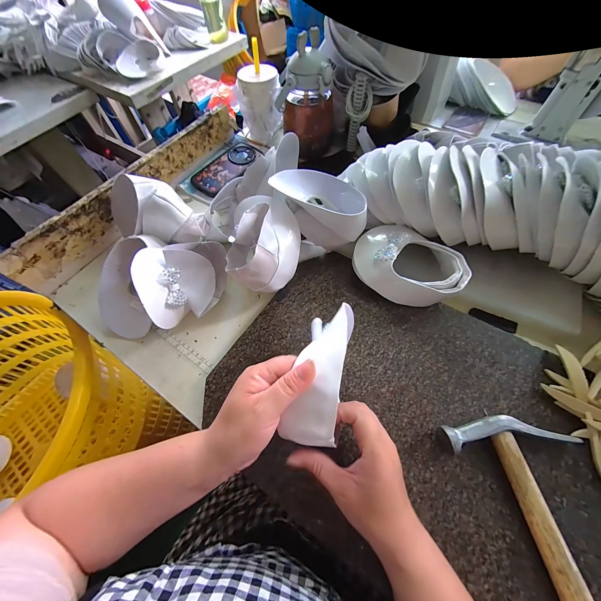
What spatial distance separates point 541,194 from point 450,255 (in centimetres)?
12.0

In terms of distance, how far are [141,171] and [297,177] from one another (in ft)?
1.021

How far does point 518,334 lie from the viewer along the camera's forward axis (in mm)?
368

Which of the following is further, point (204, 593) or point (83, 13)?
point (83, 13)

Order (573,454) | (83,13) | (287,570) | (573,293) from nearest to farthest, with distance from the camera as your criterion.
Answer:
(287,570), (573,454), (573,293), (83,13)

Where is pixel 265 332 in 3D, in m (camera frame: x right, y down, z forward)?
(-0.053, 0.048, 0.386)

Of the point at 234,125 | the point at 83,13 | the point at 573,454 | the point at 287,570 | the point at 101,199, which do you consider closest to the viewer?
the point at 287,570

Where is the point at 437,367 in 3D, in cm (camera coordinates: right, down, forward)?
(18.4, 9.1, 34.5)

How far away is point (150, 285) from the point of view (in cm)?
32.8

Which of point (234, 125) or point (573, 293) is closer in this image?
point (573, 293)

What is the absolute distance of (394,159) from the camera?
371mm

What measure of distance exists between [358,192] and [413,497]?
0.409 meters

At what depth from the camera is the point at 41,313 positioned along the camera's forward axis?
0.538m

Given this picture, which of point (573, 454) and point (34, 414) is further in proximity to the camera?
point (34, 414)

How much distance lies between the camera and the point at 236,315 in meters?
0.422

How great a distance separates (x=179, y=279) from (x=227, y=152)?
380 millimetres

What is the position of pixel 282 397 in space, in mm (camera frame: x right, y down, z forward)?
(-15, 84, 219)

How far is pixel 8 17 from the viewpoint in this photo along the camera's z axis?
0.822 metres

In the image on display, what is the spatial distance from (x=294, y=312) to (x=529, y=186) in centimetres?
35.6

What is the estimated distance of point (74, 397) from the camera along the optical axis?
0.400 meters

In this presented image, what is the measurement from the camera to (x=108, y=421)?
0.499 m

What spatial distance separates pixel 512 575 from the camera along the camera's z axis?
248 mm

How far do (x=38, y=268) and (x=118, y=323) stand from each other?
0.555 feet
